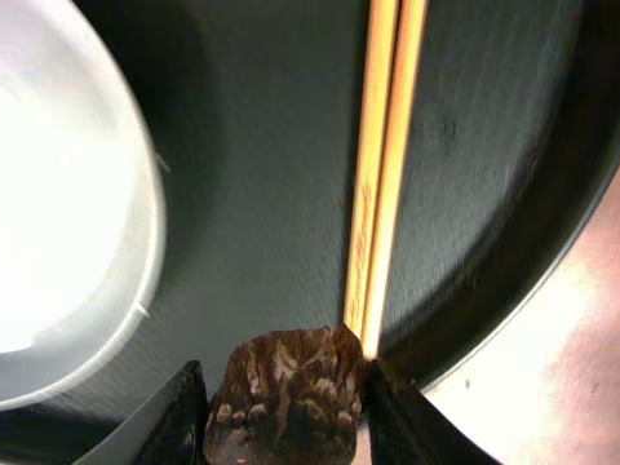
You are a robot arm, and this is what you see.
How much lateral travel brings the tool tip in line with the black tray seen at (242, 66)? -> Maybe 1.6 centimetres left.
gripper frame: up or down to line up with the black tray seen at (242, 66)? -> Move up.
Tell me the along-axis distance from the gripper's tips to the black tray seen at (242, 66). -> Still 8.2 centimetres.
